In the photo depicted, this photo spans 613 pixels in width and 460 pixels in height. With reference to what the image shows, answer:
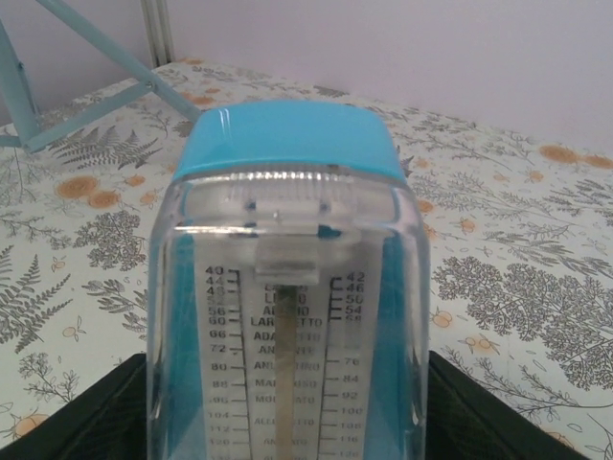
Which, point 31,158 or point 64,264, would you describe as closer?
point 64,264

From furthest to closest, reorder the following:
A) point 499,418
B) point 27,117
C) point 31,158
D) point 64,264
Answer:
point 31,158
point 27,117
point 64,264
point 499,418

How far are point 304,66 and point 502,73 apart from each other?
276mm

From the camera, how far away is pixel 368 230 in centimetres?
6.5

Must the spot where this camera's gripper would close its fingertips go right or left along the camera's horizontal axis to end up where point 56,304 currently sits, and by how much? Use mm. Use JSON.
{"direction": "left", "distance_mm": 178}

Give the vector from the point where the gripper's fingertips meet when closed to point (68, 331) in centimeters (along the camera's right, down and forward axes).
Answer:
(-15.8, 3.4, 17.4)

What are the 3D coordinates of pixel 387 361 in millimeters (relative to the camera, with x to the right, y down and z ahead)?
(14, 23, 71)

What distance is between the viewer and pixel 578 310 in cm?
30.4

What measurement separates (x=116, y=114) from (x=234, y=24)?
249 millimetres

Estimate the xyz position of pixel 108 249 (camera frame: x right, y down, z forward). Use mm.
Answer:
(-166, 16, 333)

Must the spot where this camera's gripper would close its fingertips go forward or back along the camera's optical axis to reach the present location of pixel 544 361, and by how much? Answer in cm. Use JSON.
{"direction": "forward", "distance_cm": 17.5}

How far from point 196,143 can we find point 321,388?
0.050 m

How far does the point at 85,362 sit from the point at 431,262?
0.860 ft

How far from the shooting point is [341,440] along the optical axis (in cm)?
7.3

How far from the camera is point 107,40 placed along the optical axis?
0.330 meters

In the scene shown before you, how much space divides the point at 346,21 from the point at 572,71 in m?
0.276

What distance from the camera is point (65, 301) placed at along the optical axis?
28.8 centimetres

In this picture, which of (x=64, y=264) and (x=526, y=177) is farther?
(x=526, y=177)

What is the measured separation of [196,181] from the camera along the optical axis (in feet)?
0.226

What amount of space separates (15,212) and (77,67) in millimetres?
349

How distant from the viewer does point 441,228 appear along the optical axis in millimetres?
371

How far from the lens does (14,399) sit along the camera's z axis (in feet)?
0.754

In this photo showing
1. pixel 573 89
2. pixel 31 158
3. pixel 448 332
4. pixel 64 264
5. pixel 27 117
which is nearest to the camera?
pixel 448 332

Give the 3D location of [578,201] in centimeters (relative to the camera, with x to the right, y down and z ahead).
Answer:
(26.1, -2.7, 41.1)

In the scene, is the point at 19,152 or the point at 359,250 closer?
the point at 359,250

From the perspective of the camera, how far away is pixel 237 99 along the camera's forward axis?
584 mm

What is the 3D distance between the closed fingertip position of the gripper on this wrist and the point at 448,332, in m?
0.217
